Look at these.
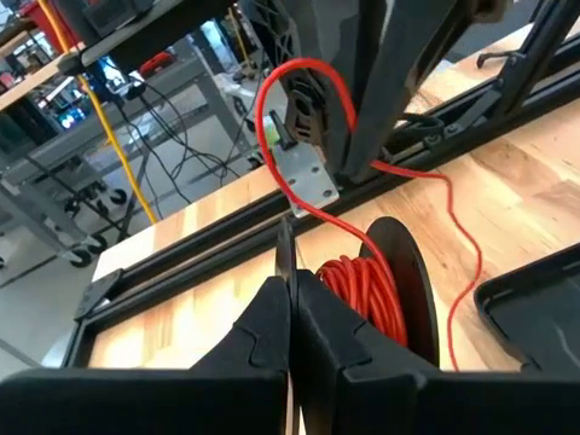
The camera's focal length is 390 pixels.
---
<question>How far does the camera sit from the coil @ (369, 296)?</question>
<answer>112 mm</answer>
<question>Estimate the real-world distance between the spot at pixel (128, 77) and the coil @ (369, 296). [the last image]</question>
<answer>729 mm</answer>
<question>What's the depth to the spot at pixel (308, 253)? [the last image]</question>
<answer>395 mm</answer>
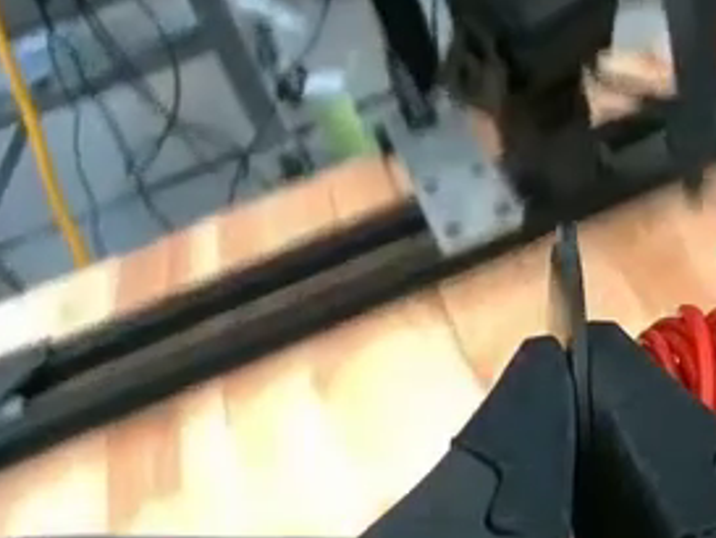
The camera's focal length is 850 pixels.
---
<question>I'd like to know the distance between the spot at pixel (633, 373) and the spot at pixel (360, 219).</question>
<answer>453 mm</answer>
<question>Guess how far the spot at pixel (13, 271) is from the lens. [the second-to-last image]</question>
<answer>2691 mm</answer>
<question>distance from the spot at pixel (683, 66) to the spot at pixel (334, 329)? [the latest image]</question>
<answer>318 mm</answer>
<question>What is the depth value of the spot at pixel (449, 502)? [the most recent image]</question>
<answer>62 mm</answer>
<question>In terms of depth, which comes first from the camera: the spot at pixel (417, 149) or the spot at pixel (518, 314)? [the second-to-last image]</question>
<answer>the spot at pixel (518, 314)</answer>
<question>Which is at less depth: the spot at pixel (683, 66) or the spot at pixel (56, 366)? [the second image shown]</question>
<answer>the spot at pixel (683, 66)</answer>
